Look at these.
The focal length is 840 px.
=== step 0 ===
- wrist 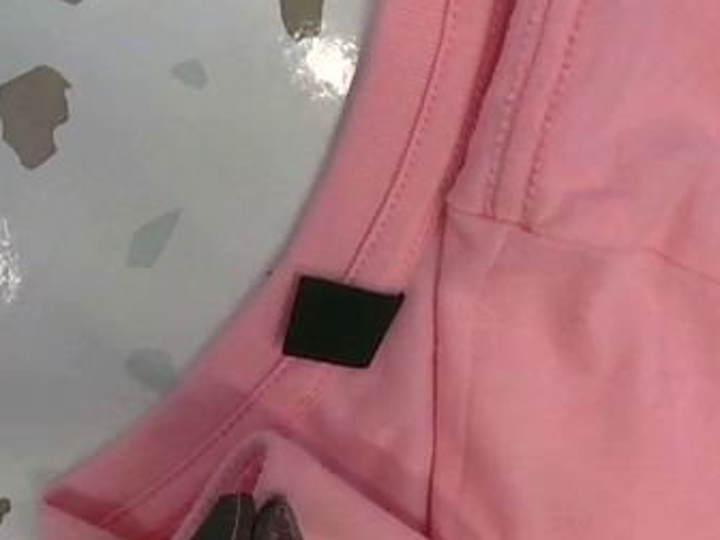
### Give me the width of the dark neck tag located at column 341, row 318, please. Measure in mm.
18

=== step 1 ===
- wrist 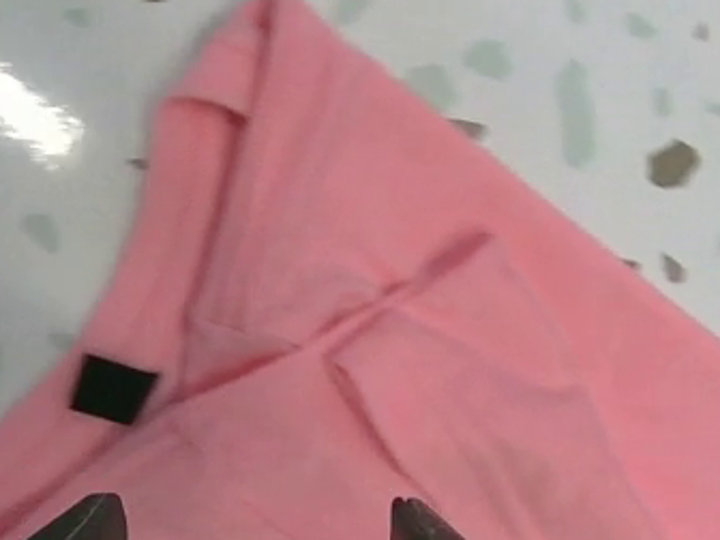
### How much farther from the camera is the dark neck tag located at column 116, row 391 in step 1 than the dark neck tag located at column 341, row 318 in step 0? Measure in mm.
68

